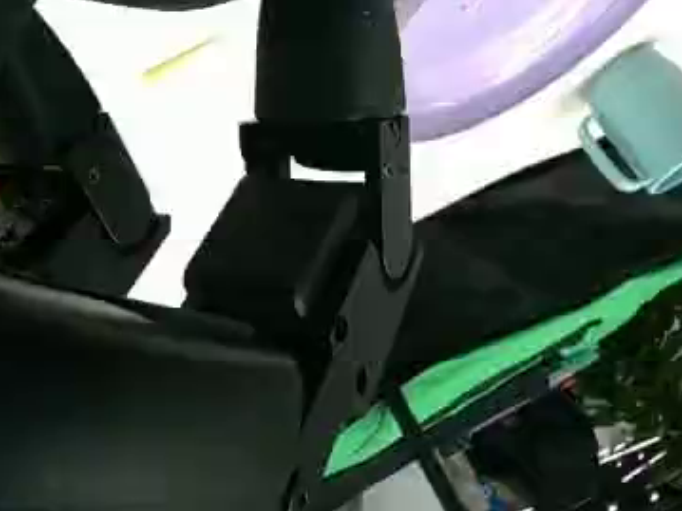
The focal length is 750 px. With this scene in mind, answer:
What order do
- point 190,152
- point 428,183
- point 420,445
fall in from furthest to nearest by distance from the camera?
point 420,445
point 428,183
point 190,152

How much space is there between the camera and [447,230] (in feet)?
3.368

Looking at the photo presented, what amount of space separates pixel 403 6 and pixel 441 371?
717mm

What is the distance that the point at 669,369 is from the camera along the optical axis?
13.024 ft

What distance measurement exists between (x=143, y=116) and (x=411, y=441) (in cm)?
72.4

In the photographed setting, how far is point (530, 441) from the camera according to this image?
11.489ft

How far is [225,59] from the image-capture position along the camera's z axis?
0.999ft

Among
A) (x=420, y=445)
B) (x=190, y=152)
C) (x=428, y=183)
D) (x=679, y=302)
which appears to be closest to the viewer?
(x=190, y=152)

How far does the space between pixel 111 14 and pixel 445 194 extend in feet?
1.351

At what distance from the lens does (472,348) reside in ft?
3.203

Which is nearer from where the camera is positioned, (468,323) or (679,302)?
(468,323)

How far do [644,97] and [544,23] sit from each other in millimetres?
162

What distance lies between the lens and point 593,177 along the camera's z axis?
3.609 ft

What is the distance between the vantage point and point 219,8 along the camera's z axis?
0.274 meters

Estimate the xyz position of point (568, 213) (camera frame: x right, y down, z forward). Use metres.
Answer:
(0.325, -0.061, 1.073)

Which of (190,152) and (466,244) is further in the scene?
(466,244)

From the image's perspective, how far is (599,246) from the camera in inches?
41.95

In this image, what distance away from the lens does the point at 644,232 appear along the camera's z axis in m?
1.088

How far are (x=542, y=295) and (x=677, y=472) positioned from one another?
3867mm

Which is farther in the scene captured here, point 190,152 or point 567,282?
point 567,282

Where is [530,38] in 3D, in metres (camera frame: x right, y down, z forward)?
(0.111, -0.127, 0.428)

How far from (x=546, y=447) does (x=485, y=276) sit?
2.690 m

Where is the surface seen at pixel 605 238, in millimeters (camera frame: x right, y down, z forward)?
(375, -26, 1072)
